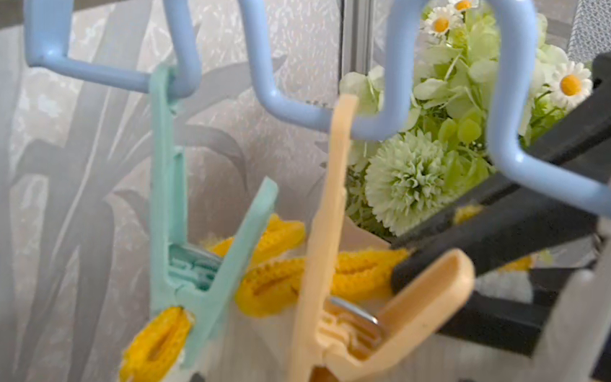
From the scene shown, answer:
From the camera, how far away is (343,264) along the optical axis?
12.2 cm

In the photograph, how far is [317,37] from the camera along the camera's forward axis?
23.44 inches

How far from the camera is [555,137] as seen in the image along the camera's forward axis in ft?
0.389

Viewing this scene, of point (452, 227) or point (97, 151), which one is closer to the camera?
point (452, 227)

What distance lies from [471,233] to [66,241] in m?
0.311

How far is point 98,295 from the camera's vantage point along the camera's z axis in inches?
15.25

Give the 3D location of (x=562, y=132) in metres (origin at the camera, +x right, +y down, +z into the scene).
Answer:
(0.065, -0.014, 0.119)

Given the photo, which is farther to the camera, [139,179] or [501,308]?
[139,179]

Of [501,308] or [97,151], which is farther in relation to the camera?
[97,151]

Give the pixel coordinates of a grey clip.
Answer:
[594,300]

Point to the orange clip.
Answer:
(326, 270)

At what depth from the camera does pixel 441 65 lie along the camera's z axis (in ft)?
1.039

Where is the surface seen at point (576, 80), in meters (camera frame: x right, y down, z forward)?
(0.148, -0.057, 0.252)

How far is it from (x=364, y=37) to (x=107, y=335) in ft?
1.491

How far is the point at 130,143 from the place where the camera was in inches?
14.83

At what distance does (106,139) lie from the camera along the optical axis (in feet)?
1.163

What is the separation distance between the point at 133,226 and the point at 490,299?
33.7cm

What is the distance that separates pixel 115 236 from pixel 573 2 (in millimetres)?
527

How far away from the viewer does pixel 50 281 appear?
0.344 m
